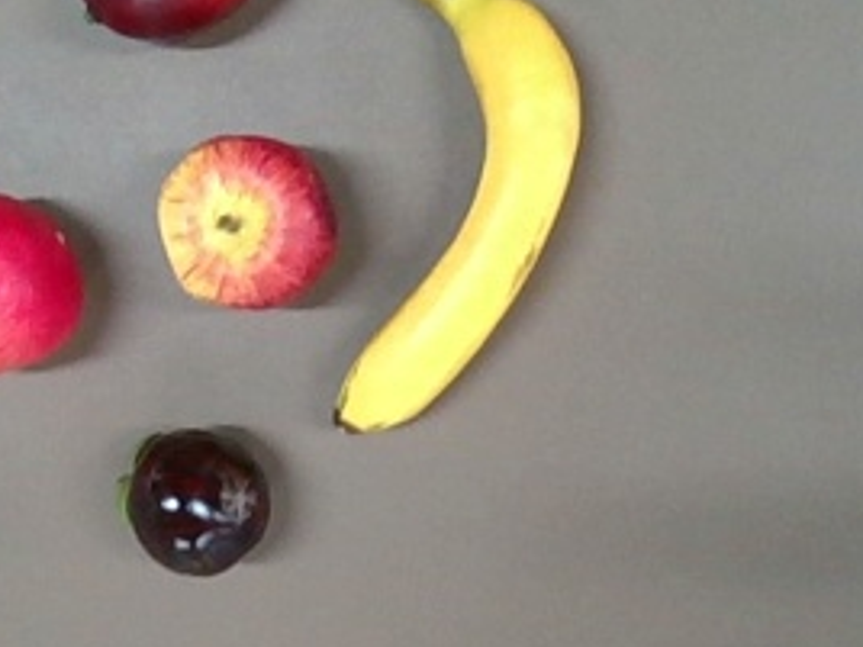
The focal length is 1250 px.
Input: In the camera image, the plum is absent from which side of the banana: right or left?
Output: Right
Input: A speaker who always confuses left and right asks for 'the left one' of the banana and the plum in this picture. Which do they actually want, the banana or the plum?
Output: The banana
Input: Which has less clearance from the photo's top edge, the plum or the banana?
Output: The banana
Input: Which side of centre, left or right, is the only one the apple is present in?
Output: Left
